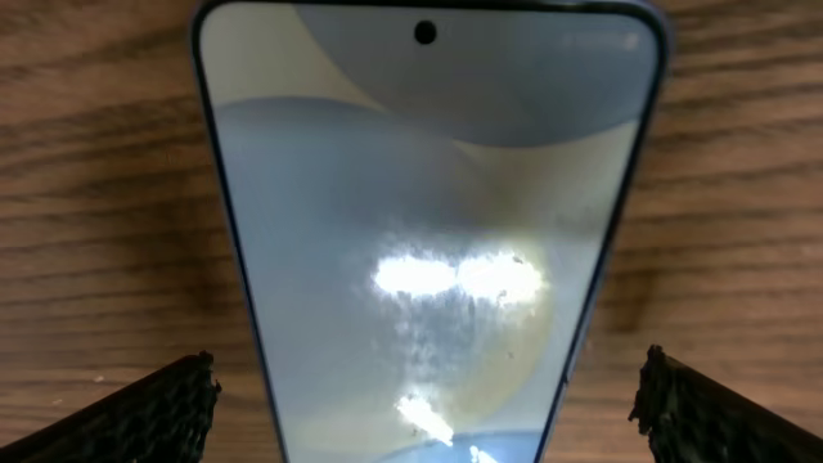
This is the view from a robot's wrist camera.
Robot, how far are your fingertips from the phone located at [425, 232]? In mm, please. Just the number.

37

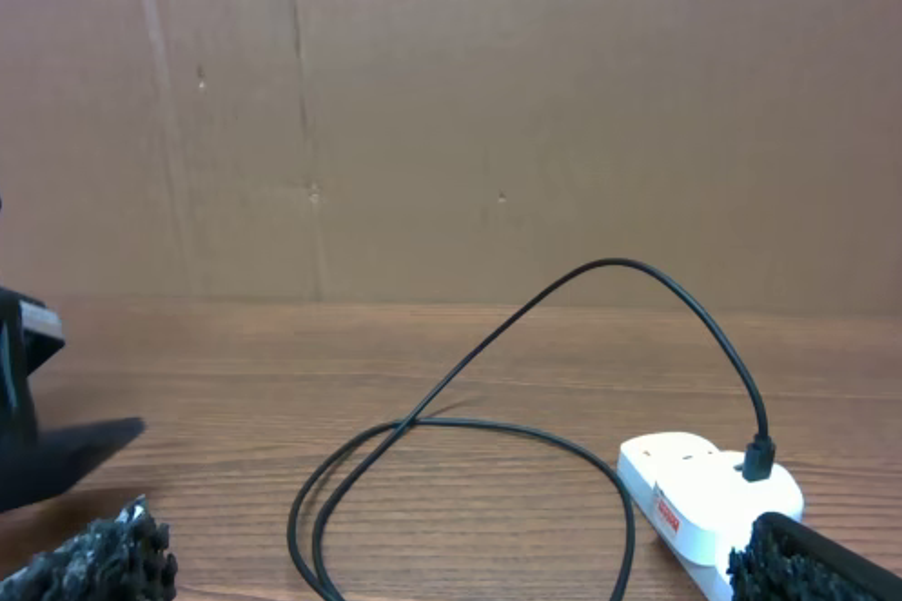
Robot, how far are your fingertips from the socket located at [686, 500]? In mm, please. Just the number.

234

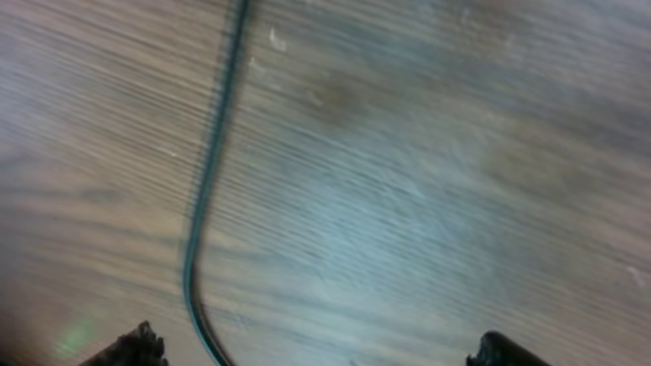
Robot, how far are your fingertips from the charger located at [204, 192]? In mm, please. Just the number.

86

